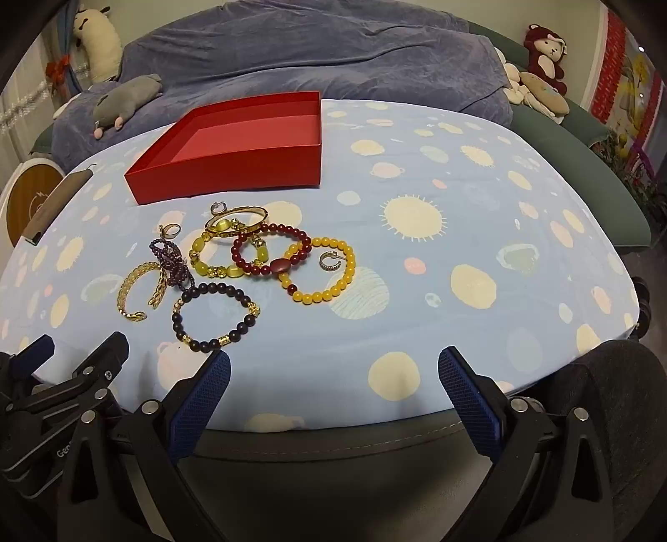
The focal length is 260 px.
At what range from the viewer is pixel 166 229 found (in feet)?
0.75

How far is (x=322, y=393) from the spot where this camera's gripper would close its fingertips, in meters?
0.04

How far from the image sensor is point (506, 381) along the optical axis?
153 millimetres

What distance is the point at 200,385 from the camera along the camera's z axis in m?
0.08

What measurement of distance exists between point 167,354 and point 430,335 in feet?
0.64

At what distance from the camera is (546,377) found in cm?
15.3

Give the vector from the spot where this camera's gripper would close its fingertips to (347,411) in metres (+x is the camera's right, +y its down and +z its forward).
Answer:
(0.006, 0.045, 0.016)

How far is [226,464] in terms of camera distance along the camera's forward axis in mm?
112

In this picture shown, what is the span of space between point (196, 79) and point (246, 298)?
4.722ft

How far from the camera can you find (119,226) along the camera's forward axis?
9.41 inches

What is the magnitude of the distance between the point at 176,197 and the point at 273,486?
30.3 centimetres

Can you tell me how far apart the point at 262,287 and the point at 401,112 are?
1.527 feet

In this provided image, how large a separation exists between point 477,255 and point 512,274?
1.68 inches

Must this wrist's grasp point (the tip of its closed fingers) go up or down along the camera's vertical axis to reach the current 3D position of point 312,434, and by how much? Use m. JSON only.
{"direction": "down", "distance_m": 0.056}

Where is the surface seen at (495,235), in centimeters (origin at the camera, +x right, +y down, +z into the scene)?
(17.5, -4.9, 24.0)

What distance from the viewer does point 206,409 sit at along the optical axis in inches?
3.23

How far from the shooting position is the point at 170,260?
19.2 centimetres

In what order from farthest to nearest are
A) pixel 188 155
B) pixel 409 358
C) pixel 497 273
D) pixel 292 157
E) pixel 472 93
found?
pixel 472 93 > pixel 188 155 > pixel 292 157 > pixel 497 273 > pixel 409 358

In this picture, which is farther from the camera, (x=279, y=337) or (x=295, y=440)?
(x=279, y=337)

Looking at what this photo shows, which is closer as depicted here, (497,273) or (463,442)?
(463,442)

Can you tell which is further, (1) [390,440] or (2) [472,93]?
(2) [472,93]

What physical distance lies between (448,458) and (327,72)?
3.968 ft

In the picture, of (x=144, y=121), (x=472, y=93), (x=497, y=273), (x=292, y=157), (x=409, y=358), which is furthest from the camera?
(x=472, y=93)

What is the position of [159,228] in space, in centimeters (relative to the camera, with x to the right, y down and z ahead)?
(-18.3, -5.4, 22.1)

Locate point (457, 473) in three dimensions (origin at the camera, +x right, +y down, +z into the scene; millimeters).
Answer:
(72, 114, 108)

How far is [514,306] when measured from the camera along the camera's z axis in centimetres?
19.0

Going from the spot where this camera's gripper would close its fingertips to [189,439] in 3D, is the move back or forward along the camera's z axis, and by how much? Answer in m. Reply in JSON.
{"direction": "back", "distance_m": 0.064}
